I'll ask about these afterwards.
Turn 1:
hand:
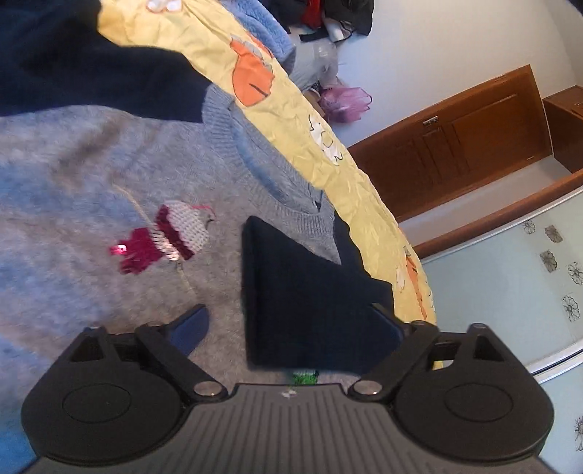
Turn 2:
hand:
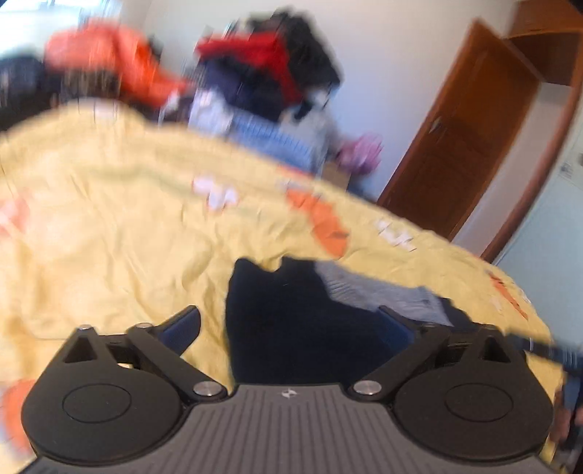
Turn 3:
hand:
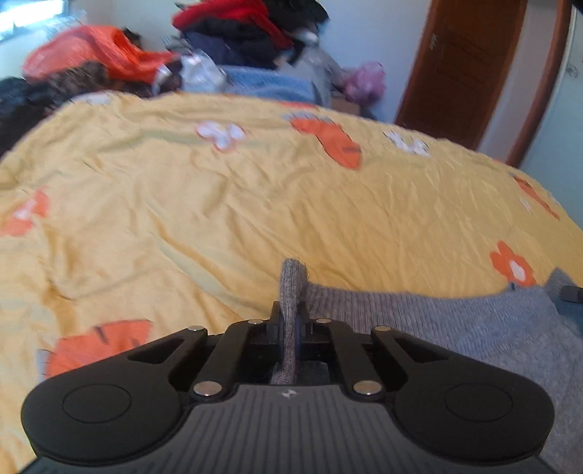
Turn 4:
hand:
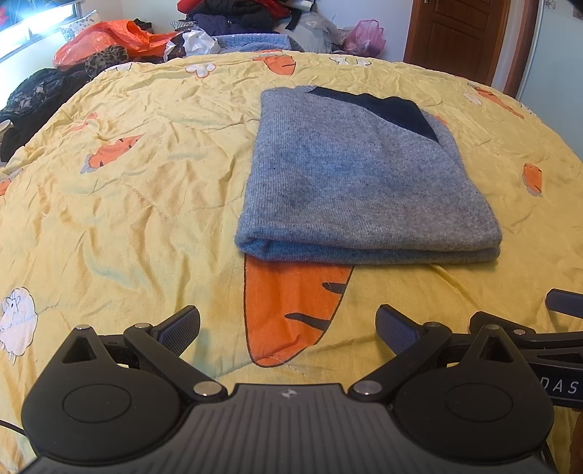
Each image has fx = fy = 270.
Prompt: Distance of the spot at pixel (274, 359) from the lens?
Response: 5.7 in, roughly.

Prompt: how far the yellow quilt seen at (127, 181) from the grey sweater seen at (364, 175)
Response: Just about 8.7 in.

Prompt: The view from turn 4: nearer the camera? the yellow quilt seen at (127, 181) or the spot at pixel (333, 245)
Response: the spot at pixel (333, 245)

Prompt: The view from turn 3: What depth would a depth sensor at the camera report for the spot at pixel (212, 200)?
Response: Somewhere near 9.2 in.

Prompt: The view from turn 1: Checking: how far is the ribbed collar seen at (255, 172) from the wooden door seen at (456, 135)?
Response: My estimate is 90.2 in.

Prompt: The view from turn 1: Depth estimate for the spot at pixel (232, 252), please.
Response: It's about 7.1 in away.

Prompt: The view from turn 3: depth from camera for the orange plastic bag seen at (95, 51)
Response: Depth: 16.7 in.

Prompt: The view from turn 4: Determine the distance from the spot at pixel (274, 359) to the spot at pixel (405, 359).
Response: Around 3.6 in, point to point.

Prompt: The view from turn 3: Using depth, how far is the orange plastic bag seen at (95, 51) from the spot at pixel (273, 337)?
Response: Approximately 30.6 in.

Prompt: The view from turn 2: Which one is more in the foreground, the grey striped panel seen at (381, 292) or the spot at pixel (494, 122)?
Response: The grey striped panel seen at (381, 292), it seems.

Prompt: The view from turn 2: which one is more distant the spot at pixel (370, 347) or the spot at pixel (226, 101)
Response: Probably the spot at pixel (226, 101).

